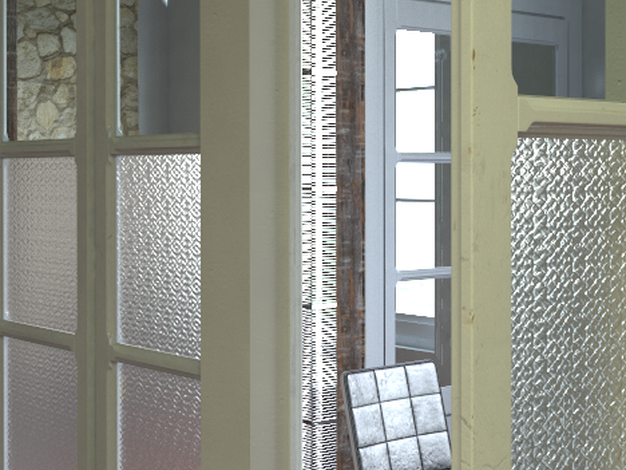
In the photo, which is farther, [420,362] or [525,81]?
[420,362]

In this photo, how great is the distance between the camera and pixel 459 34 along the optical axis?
113 centimetres

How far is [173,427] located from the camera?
2.33 m

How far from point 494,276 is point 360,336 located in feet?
10.1

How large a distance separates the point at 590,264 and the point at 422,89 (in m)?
3.19

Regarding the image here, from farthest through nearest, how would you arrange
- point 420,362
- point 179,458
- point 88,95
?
point 420,362 → point 88,95 → point 179,458

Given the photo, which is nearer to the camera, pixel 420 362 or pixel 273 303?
pixel 273 303

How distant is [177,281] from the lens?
90.7 inches

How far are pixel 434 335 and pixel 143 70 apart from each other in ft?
7.80

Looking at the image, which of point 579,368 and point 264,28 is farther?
point 264,28

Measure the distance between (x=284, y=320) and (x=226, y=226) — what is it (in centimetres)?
19

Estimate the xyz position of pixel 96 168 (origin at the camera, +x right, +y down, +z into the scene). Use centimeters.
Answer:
(-46, -14, 248)

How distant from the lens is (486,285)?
1.13m

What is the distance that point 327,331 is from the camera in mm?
4092

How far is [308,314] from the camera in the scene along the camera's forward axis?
4.05m

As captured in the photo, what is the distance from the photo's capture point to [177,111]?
2284 millimetres

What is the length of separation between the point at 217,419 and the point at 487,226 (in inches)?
41.4

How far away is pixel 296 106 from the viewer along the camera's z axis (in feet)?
6.68

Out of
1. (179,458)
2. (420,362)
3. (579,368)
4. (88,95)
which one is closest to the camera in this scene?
(579,368)

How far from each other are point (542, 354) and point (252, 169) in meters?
0.87

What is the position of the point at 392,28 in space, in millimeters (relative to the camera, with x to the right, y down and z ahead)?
(285, -742, 4267)

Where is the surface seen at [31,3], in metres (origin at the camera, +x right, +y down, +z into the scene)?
(-0.65, -0.54, 2.69)

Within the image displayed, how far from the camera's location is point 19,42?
2.74 meters
